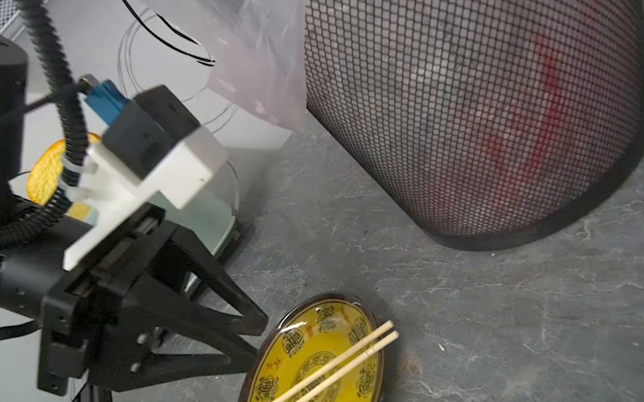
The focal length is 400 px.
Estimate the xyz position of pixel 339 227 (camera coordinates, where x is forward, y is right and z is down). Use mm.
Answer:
(425, 20, 28)

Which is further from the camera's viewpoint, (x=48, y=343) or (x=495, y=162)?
(x=495, y=162)

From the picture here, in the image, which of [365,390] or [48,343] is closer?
[48,343]

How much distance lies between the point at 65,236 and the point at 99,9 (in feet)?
1.744

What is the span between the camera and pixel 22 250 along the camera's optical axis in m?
0.206

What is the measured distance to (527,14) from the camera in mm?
175

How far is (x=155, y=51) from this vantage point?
0.672 metres

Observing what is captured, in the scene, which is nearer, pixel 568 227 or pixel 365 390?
pixel 568 227

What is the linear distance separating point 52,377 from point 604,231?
308mm

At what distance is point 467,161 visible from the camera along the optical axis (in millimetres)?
220

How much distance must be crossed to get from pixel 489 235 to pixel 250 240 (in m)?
0.368

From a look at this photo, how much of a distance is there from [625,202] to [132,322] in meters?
0.282

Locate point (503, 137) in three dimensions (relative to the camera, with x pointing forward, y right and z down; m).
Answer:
(0.207, 0.096, -0.030)

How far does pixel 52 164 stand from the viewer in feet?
1.701

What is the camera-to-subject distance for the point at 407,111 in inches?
8.07

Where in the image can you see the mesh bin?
[463,80]

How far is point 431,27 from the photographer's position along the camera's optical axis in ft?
0.575

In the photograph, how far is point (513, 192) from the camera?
23.0 centimetres
